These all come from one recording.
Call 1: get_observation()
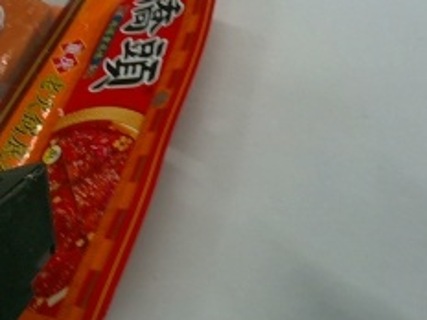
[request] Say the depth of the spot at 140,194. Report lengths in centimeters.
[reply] Roughly 12.5 cm
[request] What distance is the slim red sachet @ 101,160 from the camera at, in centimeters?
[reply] Roughly 14.5 cm
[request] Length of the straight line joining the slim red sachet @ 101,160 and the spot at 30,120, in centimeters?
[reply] Roughly 4.9 cm
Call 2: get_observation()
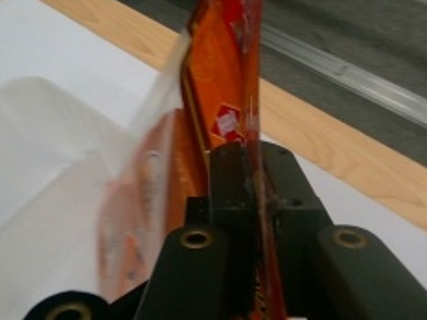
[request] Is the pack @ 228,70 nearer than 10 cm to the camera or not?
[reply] No
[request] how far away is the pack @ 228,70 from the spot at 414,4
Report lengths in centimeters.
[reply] Roughly 150.7 cm
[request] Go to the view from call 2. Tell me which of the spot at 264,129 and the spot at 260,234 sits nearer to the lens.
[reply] The spot at 260,234
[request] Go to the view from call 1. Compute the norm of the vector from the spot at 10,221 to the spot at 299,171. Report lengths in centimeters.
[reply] Roughly 11.7 cm
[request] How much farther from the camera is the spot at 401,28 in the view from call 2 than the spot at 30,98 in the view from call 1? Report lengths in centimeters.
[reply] 113.7 cm
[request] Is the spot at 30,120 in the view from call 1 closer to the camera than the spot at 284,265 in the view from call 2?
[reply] No
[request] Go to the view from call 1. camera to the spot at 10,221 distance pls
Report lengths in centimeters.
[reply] Roughly 7.2 cm
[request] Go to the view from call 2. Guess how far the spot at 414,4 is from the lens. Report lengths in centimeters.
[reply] Roughly 136.8 cm
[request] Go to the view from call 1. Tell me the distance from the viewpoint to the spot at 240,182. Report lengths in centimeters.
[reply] Roughly 16.4 cm
